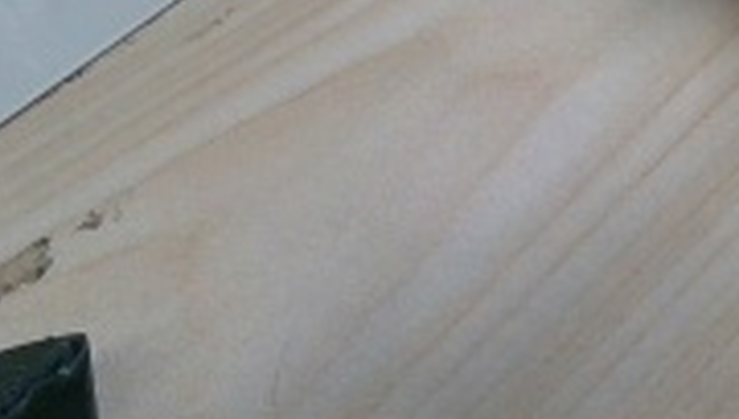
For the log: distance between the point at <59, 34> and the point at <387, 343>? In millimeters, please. 69 mm.
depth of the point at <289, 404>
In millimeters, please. 103 mm.
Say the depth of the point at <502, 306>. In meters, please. 0.107 m.
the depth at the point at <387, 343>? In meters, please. 0.106 m.
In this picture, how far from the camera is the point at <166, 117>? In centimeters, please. 12.7 cm.
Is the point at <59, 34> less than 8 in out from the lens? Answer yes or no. Yes.
